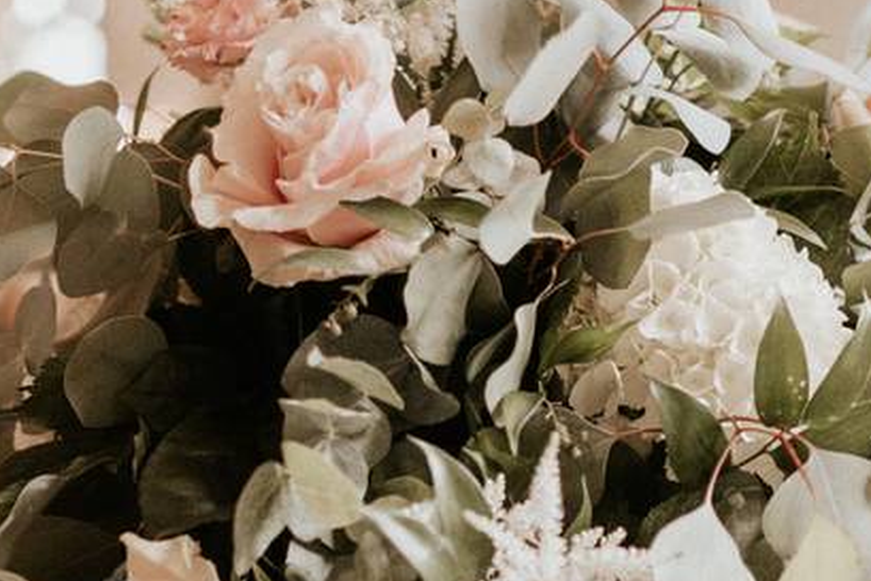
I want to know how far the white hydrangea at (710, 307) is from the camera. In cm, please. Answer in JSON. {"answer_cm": 99.8}
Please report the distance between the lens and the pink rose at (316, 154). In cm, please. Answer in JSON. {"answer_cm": 96.1}
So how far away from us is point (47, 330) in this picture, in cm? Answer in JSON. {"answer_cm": 105.5}
